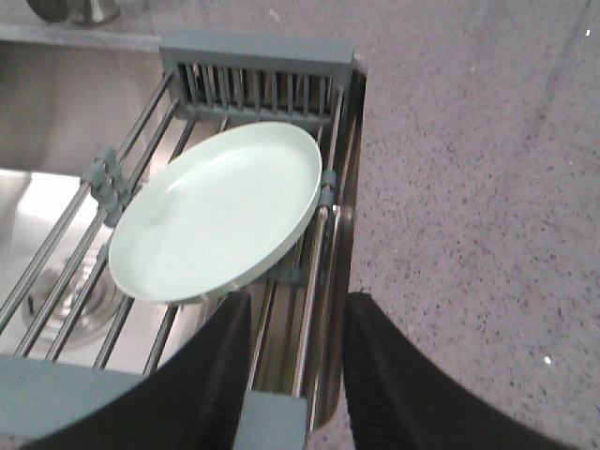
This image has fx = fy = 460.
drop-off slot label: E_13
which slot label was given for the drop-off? E_13
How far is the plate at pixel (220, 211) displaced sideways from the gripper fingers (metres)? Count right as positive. -0.061
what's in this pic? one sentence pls A pale oval dish sits on a rack of metal bars over a sink, next to a speckled countertop, with dark gripper fingers at the bottom.
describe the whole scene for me A rack with metal bars and grey-green ends spans a stainless steel sink, holding a pale oval dish. A speckled grey countertop fills the right side. Two dark gripper fingers reach in from the bottom edge.
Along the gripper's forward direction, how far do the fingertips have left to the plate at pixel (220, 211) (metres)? 0.250
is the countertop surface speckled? Yes, it has a speckled pattern.
